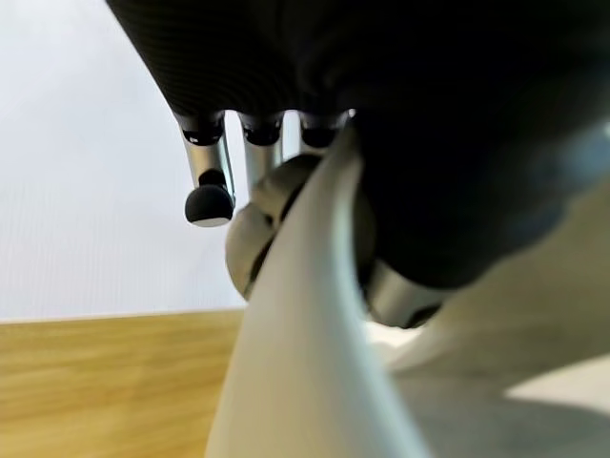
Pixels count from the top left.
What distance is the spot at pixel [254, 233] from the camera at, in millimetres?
92 millimetres.
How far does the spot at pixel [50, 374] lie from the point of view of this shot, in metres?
0.113 metres.
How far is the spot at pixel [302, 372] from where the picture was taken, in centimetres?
6.0 centimetres.
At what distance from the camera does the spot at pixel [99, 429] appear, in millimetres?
115 millimetres.
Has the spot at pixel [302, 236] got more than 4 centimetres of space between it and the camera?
Yes.
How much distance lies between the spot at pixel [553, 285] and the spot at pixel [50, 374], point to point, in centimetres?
19.7 centimetres.
